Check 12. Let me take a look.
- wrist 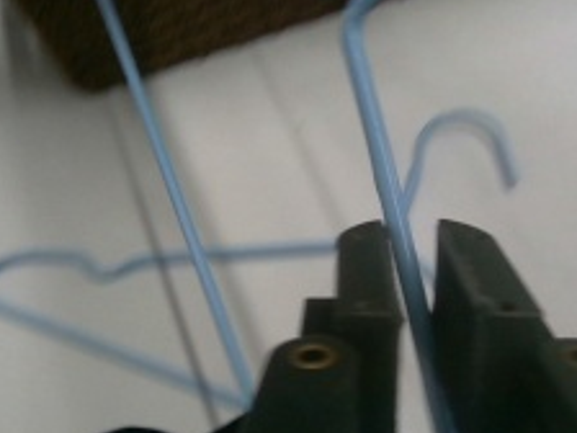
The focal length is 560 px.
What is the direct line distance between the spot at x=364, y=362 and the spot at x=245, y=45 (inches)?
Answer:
13.9 inches
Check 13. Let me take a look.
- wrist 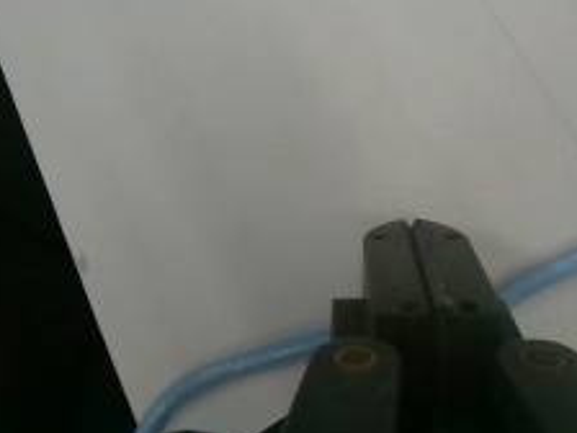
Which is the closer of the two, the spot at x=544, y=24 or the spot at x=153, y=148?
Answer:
the spot at x=544, y=24
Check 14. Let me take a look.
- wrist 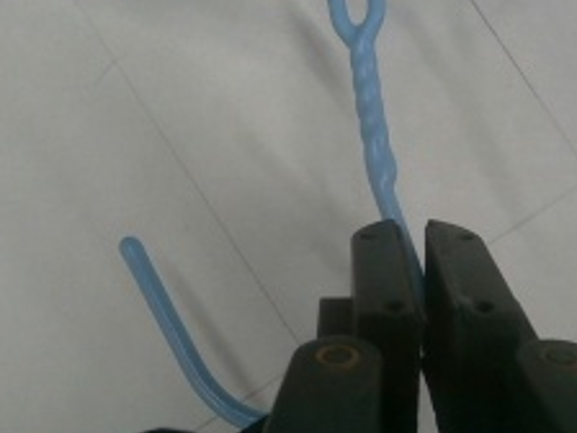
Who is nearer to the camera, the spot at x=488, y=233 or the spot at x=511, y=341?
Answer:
the spot at x=511, y=341
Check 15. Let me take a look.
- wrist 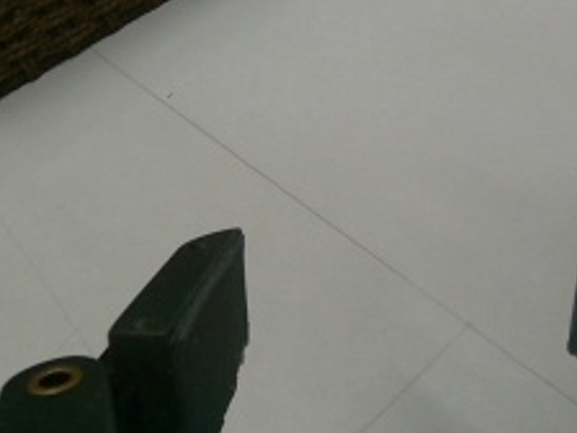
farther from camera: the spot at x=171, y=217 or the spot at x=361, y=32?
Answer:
the spot at x=361, y=32
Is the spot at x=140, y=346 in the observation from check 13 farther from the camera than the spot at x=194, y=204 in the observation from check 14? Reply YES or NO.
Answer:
NO
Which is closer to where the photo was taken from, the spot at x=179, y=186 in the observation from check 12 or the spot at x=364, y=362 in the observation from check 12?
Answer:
the spot at x=364, y=362 in the observation from check 12
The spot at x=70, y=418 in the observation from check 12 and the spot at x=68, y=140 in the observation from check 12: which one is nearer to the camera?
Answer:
the spot at x=70, y=418 in the observation from check 12
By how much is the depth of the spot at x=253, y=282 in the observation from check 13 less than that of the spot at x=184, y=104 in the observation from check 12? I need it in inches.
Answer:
10.0 inches
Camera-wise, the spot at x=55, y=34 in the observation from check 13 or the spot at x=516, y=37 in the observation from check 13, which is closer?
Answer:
the spot at x=516, y=37 in the observation from check 13
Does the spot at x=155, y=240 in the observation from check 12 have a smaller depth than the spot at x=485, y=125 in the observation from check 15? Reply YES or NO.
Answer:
NO
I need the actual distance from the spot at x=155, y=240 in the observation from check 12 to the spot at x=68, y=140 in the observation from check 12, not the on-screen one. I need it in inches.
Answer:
4.1 inches
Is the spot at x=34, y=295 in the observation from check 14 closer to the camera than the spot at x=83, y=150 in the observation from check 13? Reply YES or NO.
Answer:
NO
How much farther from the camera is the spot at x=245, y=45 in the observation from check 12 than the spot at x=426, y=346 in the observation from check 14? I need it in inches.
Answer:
12.3 inches
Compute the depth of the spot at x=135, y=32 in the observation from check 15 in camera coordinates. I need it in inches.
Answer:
13.7 inches
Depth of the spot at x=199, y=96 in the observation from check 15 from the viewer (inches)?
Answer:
11.3 inches
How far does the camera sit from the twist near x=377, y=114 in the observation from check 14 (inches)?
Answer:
6.0 inches
